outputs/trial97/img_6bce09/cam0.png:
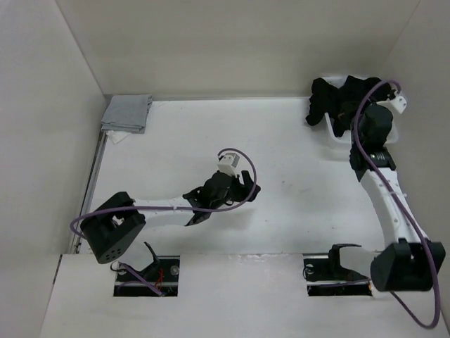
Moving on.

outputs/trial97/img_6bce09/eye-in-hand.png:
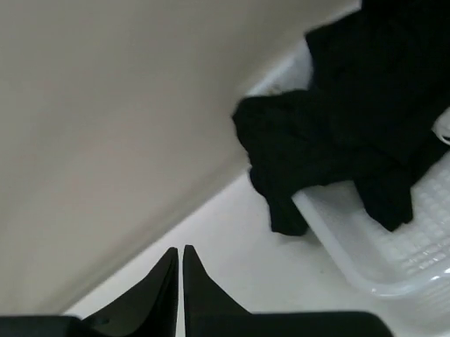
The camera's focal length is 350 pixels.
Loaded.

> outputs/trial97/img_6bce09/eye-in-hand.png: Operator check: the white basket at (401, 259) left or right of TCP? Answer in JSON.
{"answer": "right"}
